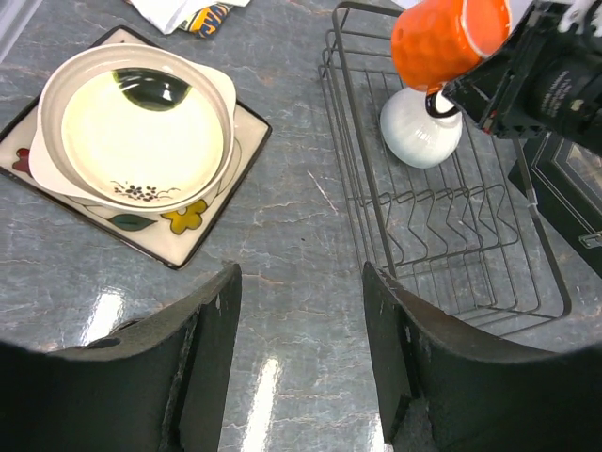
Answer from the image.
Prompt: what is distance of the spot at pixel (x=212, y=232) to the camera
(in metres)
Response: 0.414 metres.

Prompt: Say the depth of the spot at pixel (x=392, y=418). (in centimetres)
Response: 10.0 centimetres.

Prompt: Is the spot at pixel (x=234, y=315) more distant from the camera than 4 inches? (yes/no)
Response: Yes.

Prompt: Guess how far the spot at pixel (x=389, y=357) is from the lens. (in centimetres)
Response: 10.2 centimetres.

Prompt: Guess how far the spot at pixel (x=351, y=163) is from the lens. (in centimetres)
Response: 51.0 centimetres.

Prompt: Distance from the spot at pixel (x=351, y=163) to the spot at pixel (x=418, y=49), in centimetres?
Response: 18.0 centimetres.

